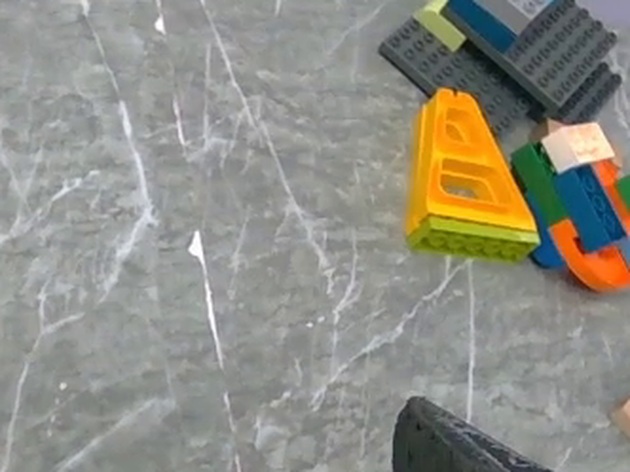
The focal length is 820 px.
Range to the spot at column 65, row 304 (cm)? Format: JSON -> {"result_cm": 48.1}
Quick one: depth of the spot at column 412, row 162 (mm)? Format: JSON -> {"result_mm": 678}
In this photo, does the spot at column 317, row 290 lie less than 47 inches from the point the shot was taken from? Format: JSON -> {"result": true}
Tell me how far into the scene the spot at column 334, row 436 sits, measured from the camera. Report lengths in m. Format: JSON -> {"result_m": 0.519}
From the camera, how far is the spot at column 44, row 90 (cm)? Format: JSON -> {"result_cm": 55.6}
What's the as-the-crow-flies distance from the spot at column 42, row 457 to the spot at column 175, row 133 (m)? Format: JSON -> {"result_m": 0.257}
